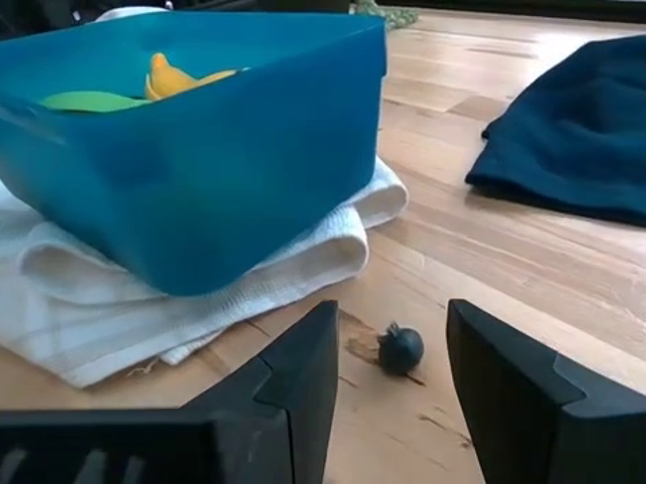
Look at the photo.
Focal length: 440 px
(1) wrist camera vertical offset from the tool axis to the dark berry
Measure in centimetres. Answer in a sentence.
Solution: I'd say 2.4 cm down.
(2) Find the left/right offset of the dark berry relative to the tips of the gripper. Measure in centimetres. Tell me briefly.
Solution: Looks like 0.3 cm to the right.
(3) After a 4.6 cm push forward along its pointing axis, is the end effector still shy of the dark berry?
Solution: no
